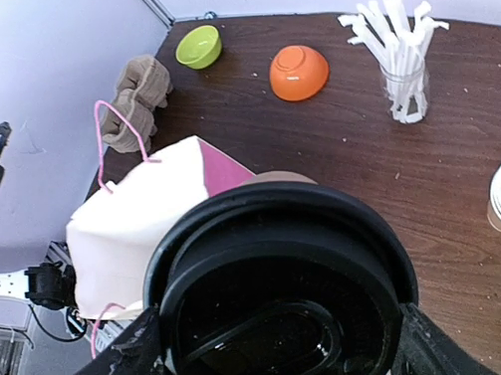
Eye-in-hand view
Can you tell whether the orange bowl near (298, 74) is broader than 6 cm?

yes

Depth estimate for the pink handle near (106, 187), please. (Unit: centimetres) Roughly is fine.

34 cm

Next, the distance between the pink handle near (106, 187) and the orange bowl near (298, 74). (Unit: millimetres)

382 mm

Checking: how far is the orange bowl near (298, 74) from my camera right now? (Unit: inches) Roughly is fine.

23 in

